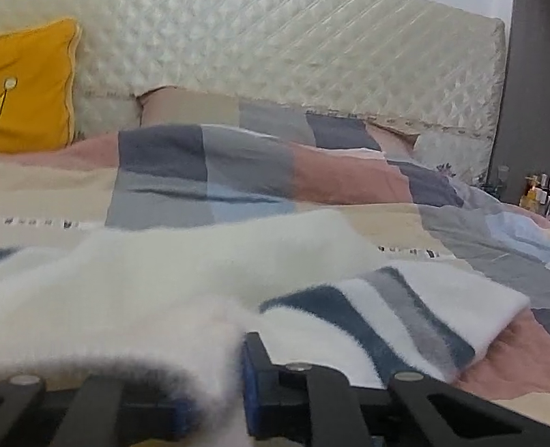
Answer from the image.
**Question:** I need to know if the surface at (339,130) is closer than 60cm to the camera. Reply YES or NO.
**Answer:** NO

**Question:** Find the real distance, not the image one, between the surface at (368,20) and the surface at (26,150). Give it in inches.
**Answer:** About 33.8in

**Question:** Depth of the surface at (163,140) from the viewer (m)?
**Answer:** About 0.889m

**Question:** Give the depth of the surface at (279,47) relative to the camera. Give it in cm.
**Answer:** About 115.4cm

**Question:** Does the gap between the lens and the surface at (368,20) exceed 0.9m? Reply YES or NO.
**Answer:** YES

